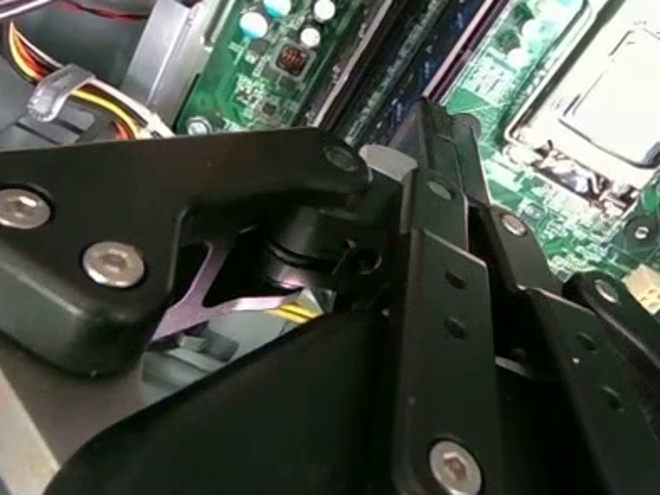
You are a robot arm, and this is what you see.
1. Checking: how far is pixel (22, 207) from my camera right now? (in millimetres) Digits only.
75
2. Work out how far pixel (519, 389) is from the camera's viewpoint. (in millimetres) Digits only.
90
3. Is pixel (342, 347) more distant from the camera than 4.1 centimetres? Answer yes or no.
yes
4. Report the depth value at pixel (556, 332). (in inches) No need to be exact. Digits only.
4
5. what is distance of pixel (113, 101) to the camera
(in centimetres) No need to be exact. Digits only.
20
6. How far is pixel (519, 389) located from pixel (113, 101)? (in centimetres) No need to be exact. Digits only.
16
